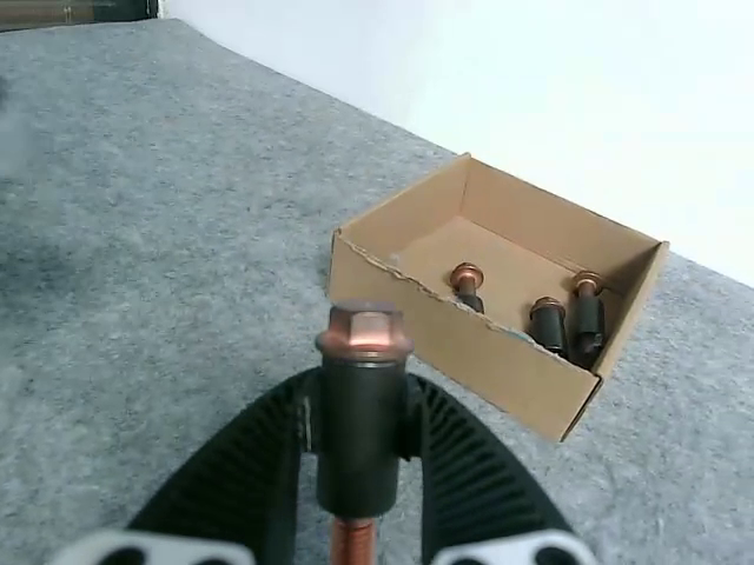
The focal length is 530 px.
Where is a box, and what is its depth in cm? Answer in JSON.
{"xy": [473, 212], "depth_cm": 40.2}
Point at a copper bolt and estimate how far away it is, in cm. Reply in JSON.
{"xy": [351, 542], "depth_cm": 11.8}
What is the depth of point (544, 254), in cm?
38.2
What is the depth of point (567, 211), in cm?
35.9
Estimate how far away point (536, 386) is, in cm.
24.8
